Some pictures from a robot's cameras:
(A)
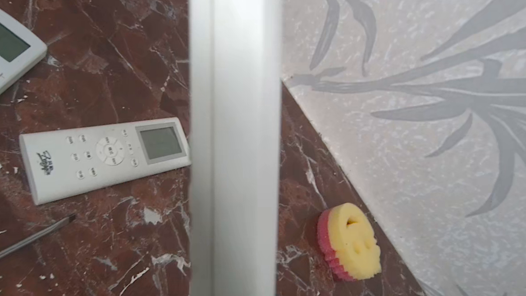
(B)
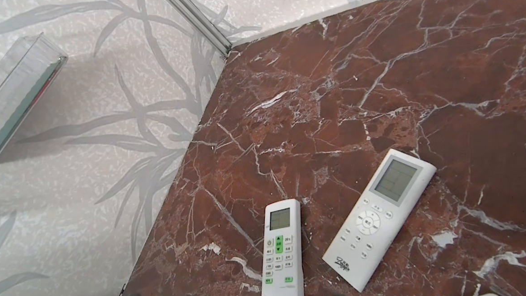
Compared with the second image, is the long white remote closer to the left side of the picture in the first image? yes
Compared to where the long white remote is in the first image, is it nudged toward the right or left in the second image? right
